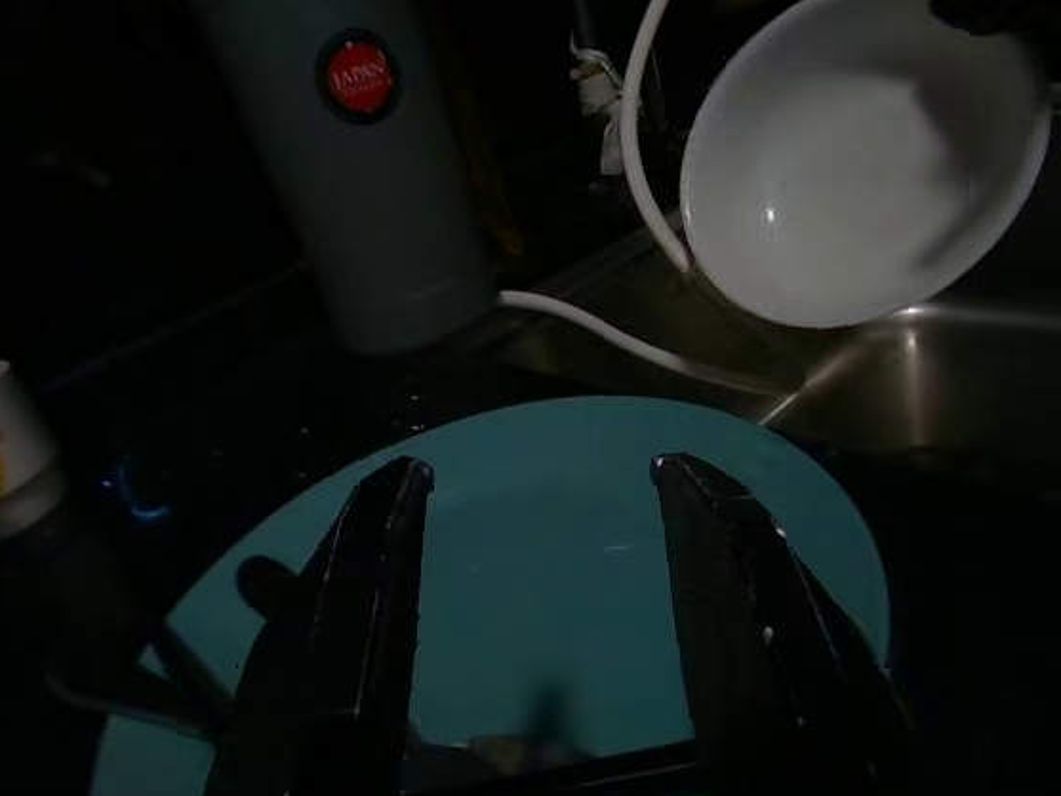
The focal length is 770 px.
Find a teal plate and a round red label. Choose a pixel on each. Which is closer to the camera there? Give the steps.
Teal plate: pixel (547, 602), depth ≈ 22.4 cm
Round red label: pixel (360, 84), depth ≈ 41.1 cm
Comparison: 22.4 < 41.1
Answer: teal plate
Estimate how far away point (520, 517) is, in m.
0.269
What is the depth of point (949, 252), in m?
0.313
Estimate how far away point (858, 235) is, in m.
0.346
